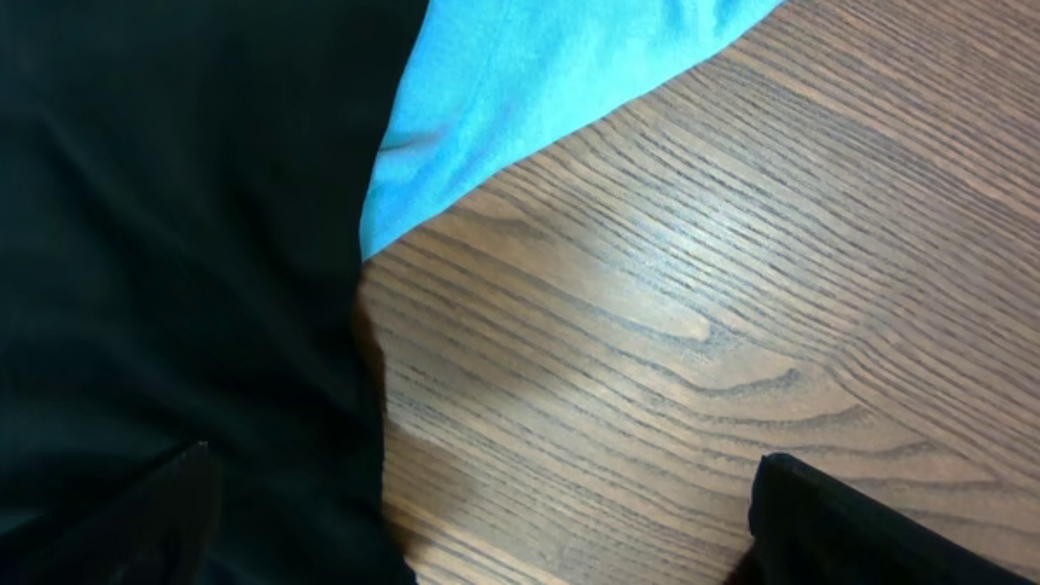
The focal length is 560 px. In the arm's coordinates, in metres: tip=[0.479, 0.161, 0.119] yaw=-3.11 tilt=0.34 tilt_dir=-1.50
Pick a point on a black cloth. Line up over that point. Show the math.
Black cloth: pixel (165, 90)
Spot straight below the gripper: (490, 325)
Offset right in the image ≈ -0.111 m
Offset up in the image ≈ 0.085 m
Image right, in the arm's axes = (cos(yaw), sin(yaw)) = (cos(-3.11), sin(-3.11)) = (-1.000, -0.032)
Image up, in the arm's axes = (-sin(yaw), cos(yaw)) = (0.032, -1.000)
Move = offset right · image right + offset up · image up = -0.111 · (-1.000, -0.032) + 0.085 · (0.032, -1.000) = (0.114, -0.081) m
Goal = tip + move = (0.479, 0.161) + (0.114, -0.081) = (0.593, 0.080) m
Length of the move = √(0.114² + (-0.081)²) = 0.140 m
Lined up to begin with (within 0.02 m)? 0.140 ≥ 0.02, so no
